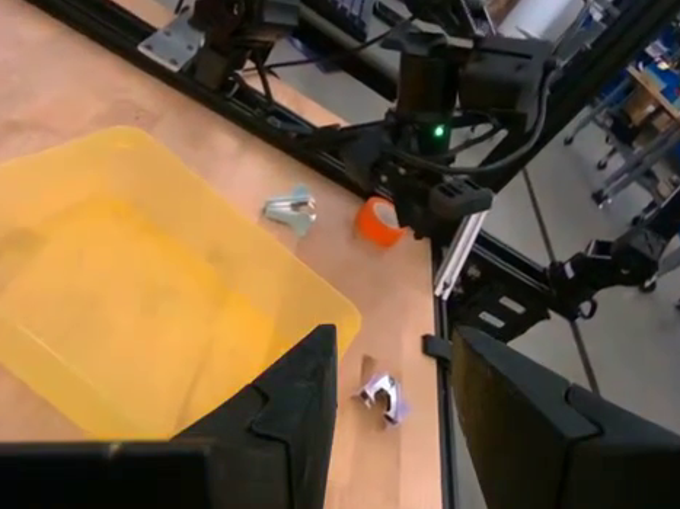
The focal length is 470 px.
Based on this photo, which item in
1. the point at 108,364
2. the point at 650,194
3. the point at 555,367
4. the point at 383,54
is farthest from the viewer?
the point at 650,194

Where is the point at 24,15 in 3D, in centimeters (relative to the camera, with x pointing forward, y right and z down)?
(51.3, -34.3, -26.0)

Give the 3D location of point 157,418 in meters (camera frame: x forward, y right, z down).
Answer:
(0.320, -0.124, 0.111)

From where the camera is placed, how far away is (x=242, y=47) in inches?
21.69

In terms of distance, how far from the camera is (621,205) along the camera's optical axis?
474.5 centimetres

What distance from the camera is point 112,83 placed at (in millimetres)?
522

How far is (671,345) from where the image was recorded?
10.752ft

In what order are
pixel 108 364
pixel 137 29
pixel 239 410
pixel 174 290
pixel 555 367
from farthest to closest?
pixel 555 367 > pixel 137 29 > pixel 174 290 > pixel 108 364 > pixel 239 410

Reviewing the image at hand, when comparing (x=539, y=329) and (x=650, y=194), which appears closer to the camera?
(x=539, y=329)

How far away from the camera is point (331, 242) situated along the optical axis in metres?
0.550

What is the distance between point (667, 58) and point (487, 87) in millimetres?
5742

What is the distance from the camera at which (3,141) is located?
39.7 cm

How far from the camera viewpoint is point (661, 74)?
188.25 inches

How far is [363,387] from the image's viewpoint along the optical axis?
0.428 meters

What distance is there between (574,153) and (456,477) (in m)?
5.745

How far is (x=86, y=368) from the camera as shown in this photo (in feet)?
1.038

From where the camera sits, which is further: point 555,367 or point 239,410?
point 555,367

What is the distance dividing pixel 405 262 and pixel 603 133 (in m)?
5.805

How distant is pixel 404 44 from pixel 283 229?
0.223 m

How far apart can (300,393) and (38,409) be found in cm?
28.9

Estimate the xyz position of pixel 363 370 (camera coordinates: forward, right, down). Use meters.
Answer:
(0.448, 0.022, 0.110)

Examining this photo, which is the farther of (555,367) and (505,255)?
(555,367)

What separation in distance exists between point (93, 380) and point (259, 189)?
11.26 inches
